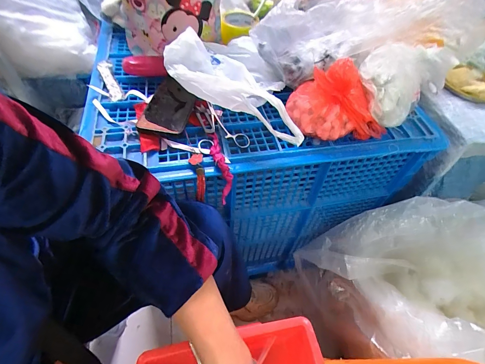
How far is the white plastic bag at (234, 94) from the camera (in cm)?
47.9
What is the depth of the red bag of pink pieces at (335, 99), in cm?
48.1
